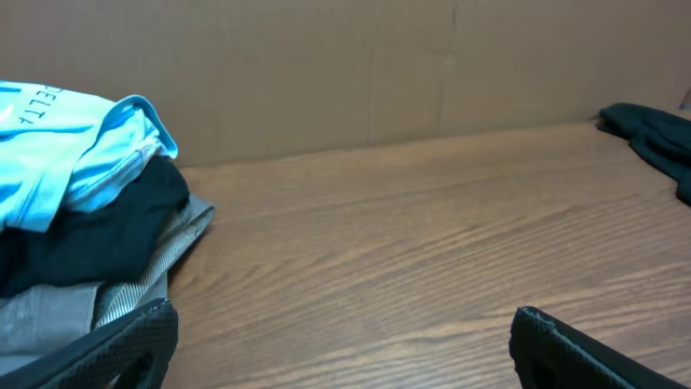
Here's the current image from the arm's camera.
> Which is more close to camera, point (377, 89) or point (479, 265)? Reply in plain English.
Should be point (479, 265).
> Which is more close to camera, point (598, 39) or point (640, 251)? Reply in plain English.
Should be point (640, 251).
> Which is more close to camera, point (184, 289) or point (112, 203)? Reply in plain English.
Should be point (112, 203).
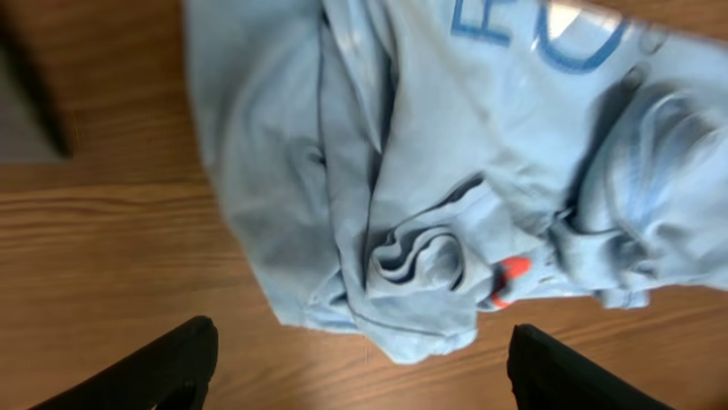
> Which is more close to camera, point (211, 70) or point (158, 251)? Reply in plain English.
Should be point (211, 70).
> Which is more close to camera, point (502, 288) or point (709, 374)? Reply in plain English.
Should be point (502, 288).
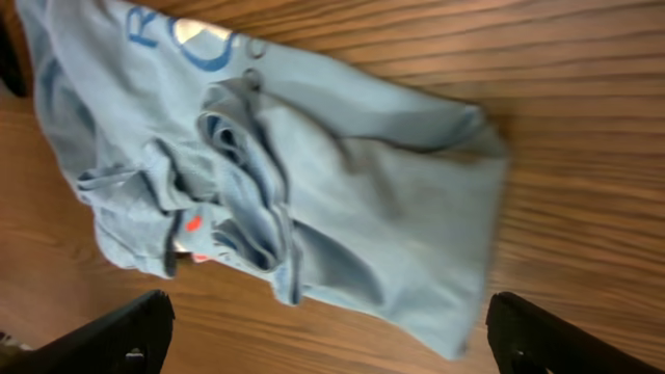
> Which is more close to camera, point (71, 325) or point (394, 299)? Reply in plain English.
Should be point (394, 299).
> Which is more close to camera, point (606, 80) or point (79, 233)? Reply in plain English.
Should be point (606, 80).
